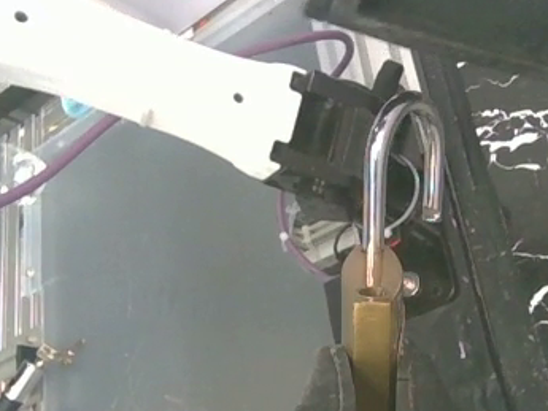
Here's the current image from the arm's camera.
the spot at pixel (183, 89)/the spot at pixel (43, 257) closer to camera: spot at pixel (183, 89)
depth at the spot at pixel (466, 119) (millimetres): 536
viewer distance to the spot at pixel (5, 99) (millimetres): 987
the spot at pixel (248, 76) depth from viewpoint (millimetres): 430
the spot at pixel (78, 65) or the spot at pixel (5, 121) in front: spot at pixel (78, 65)
